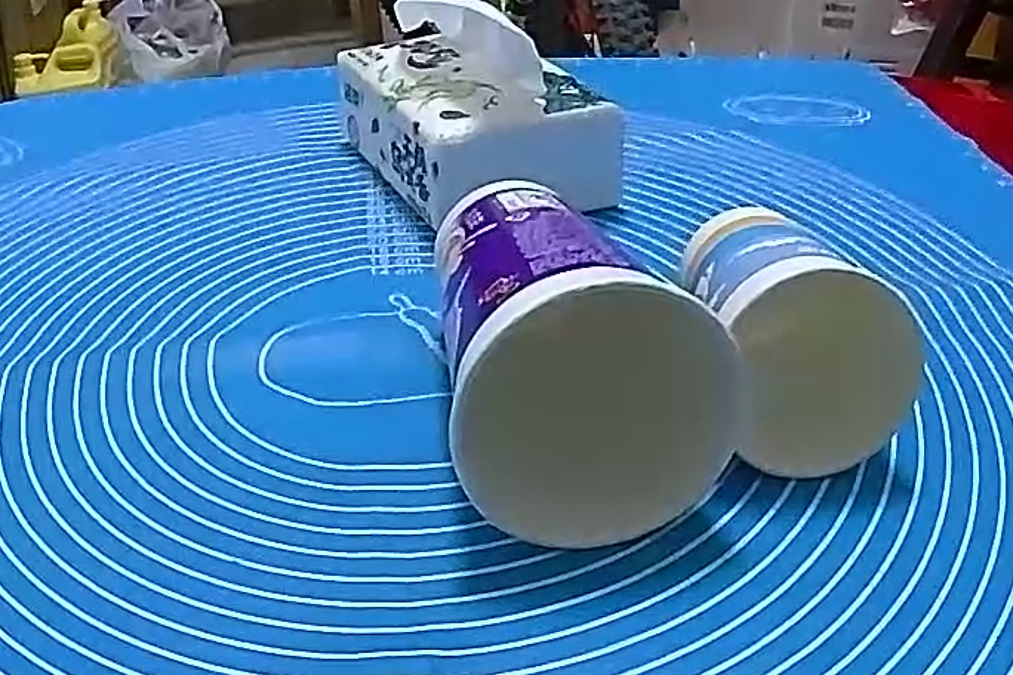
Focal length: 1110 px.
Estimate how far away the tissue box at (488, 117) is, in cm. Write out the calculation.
Physical size ≈ 8.3 cm
Edge pixels: (415, 208), (539, 55)
Apparent size = √((539 - 415)² + (208 - 55)²) = 197 px
Distance from the camera = focal length · physical size / apparent size = 1110 · 8.3 / 197 = 46.8 cm
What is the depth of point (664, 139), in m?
0.540
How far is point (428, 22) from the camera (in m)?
0.468
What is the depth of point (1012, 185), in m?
0.499
